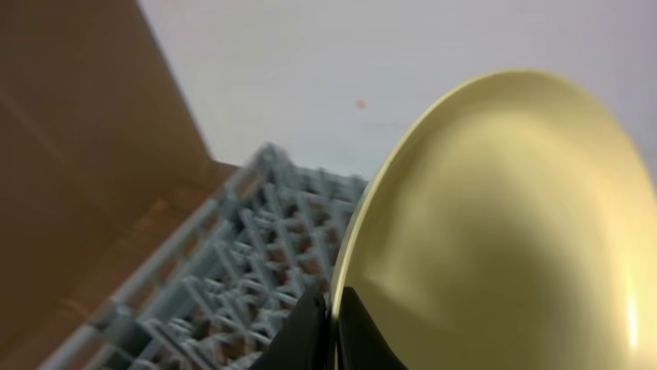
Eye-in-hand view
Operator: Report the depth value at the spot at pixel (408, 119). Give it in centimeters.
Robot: 43.4
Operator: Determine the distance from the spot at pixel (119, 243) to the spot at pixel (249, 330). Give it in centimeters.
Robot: 31.2
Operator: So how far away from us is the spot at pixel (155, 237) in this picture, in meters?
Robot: 0.552
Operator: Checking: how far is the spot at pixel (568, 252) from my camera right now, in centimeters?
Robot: 15.6
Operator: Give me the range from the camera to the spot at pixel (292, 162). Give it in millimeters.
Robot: 583
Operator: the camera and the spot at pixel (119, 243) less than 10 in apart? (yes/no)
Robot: no
